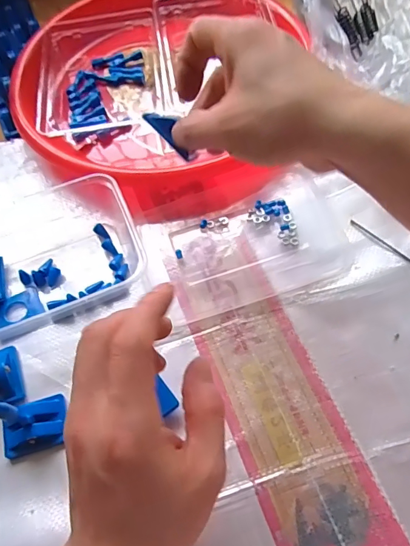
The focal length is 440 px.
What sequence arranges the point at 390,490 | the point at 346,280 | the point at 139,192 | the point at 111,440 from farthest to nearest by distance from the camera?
the point at 139,192 → the point at 346,280 → the point at 390,490 → the point at 111,440

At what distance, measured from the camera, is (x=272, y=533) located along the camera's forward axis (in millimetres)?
261

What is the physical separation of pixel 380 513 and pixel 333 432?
53 millimetres

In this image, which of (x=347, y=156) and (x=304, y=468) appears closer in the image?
(x=347, y=156)

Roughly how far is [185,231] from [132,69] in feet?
0.742

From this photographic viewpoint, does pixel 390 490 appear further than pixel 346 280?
No

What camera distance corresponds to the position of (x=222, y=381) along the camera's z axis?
0.313m

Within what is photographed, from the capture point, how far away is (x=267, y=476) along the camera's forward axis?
277 mm

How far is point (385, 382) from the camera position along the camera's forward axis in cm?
30.6

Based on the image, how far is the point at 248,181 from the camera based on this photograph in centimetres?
40.1

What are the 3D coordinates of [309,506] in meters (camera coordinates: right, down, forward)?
(0.065, 0.146, 0.266)

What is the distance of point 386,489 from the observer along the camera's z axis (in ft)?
0.874

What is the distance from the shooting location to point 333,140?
0.227 m

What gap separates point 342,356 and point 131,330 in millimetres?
180

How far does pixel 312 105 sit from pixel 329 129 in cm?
1.5

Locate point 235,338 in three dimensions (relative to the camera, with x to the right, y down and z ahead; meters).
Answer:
(0.023, 0.050, 0.329)

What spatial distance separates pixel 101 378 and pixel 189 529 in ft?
0.274

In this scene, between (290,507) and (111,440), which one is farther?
(290,507)

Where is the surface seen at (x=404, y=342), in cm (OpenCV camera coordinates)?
(14.8, 5.2, 31.9)

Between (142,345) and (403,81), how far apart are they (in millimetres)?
337

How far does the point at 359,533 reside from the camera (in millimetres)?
255

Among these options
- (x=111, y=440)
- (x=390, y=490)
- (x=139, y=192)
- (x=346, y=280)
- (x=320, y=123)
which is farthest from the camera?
(x=139, y=192)

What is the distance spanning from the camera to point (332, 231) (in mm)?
367
